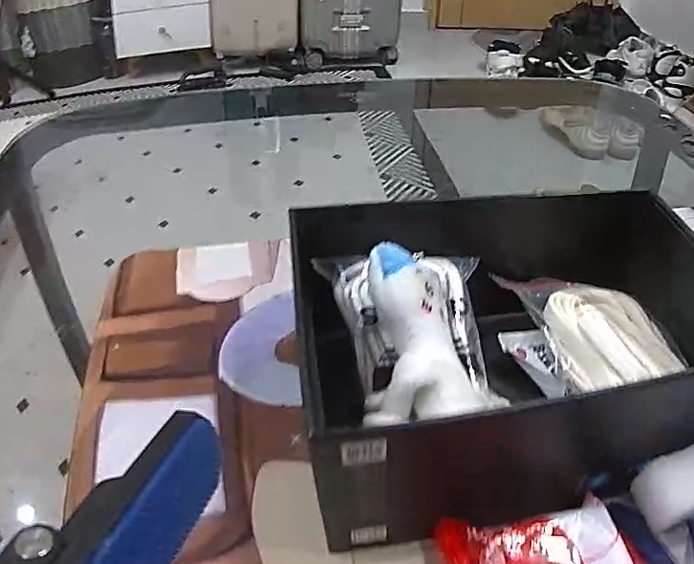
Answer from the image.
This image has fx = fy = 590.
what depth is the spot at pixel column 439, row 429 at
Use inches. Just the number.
6.3

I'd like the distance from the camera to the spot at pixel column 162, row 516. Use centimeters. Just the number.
9.0

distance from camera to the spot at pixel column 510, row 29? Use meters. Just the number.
2.397

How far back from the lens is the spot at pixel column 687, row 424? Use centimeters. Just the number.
17.8

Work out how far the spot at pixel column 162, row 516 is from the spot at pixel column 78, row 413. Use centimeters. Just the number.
18.9

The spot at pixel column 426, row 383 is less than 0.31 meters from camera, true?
yes

